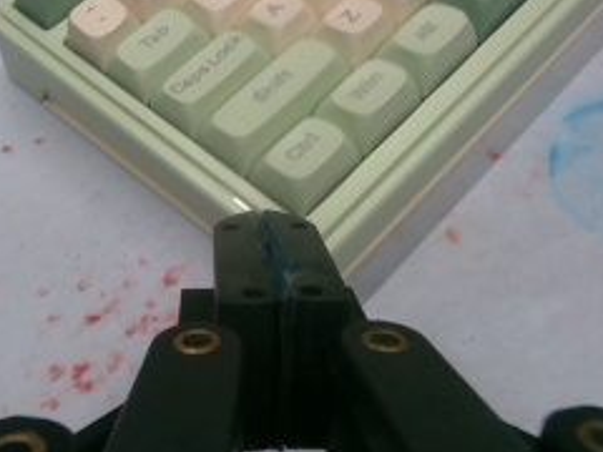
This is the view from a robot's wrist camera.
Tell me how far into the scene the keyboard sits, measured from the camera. 13.5 centimeters.
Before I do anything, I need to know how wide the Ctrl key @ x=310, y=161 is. 2.2 centimeters.
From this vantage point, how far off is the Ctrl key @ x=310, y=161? 12.6 centimeters.
